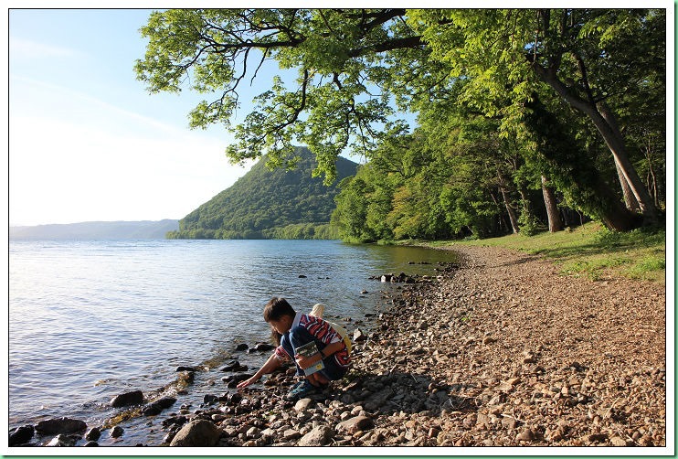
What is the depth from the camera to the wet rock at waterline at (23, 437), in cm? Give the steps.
Edge pixels: (8, 438), (34, 432)
True size across the view: about 37.6 cm
Size in the image = sqrt((34 - 8)^2 + (438 - 432)^2) = 27 px
Focal length: about 400 px
Distance = focal length * true size / size in the image = 400 * 37.6 / 27 = 557.0 cm
